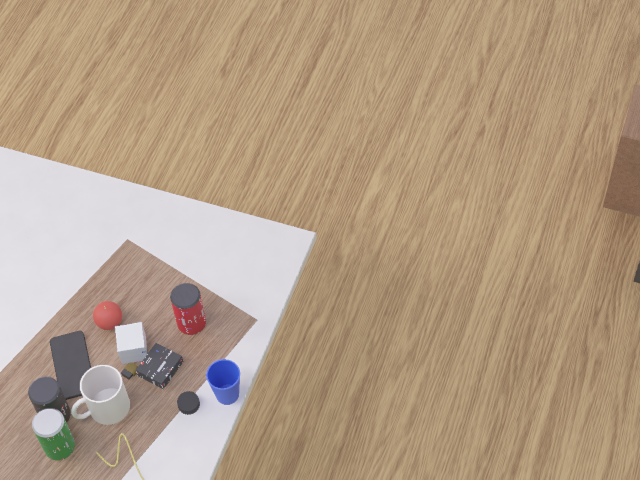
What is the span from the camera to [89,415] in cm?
269.4

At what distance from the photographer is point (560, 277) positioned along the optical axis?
11.970ft

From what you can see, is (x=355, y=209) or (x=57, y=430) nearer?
(x=57, y=430)

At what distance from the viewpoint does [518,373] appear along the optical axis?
3480mm

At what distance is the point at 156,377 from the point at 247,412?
74.7 cm

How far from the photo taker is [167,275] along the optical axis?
2.91m

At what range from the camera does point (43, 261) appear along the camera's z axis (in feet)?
9.68

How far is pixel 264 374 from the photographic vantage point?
350.7 cm

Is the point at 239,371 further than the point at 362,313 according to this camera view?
No

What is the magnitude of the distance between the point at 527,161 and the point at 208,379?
5.254ft

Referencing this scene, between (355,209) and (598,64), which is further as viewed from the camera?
(598,64)

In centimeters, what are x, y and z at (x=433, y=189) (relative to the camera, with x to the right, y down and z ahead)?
(34.6, -15.4, 384.1)

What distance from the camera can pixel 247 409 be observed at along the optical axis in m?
3.45

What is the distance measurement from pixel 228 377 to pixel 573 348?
1202mm

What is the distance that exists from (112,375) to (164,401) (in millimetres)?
128

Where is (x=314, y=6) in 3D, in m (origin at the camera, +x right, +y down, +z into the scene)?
(-0.019, -0.794, 4.290)

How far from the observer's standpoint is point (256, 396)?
347.0 centimetres

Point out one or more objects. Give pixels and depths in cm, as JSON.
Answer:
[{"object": "cup", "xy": [224, 380], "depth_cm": 273.3}]
